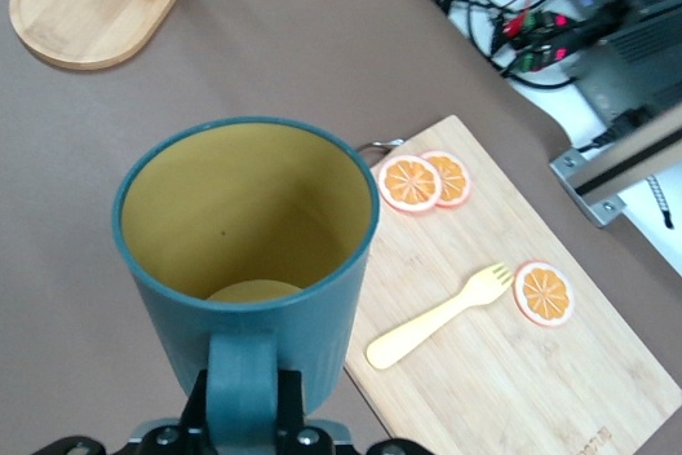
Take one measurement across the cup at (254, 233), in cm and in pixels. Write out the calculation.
True span ~ 11.3 cm
Edge pixels: (205, 124), (327, 395)
Span in pixels = sqrt((327 - 205)**2 + (395 - 124)**2) = 297 px
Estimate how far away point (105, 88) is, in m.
0.472
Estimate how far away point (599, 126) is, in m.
0.554
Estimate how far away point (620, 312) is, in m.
0.469
